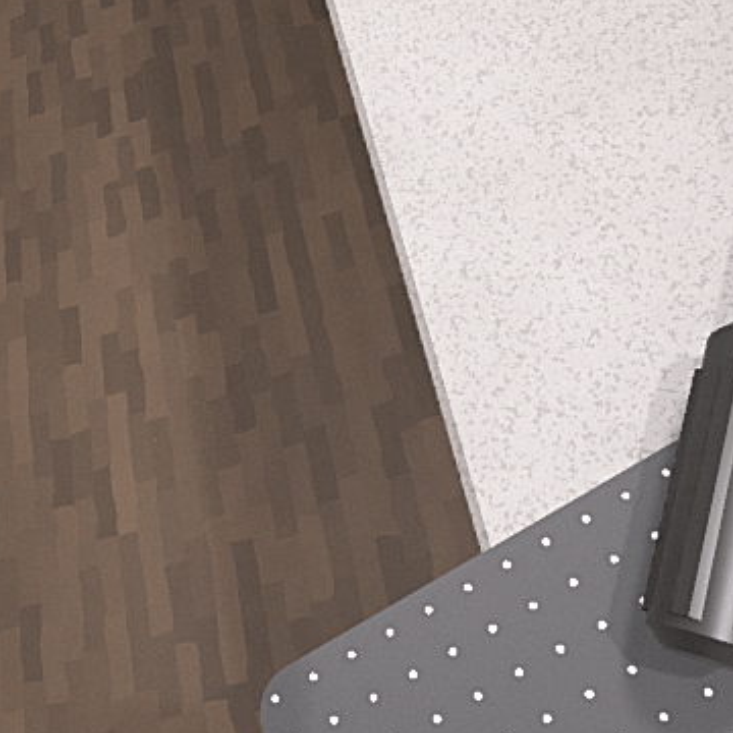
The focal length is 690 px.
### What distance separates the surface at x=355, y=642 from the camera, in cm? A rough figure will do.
13

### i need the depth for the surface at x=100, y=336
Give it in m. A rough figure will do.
1.19

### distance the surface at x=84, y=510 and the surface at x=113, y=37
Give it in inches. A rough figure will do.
39

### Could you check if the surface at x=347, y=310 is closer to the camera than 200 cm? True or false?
true

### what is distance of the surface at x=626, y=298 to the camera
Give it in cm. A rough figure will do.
15

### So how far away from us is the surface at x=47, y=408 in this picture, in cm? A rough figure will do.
116

